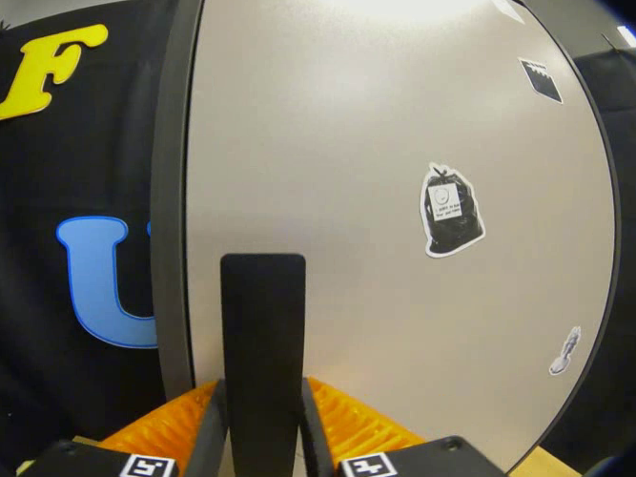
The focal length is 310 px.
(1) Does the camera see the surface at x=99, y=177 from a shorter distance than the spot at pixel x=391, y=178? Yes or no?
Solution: No.
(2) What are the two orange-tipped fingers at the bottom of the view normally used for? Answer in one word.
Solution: Gripping
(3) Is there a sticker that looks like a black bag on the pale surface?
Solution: Yes, a sticker resembling a black bag is on the pale surface.
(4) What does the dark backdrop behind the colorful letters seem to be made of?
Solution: Black fabric
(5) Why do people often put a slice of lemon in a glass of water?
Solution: To add flavor
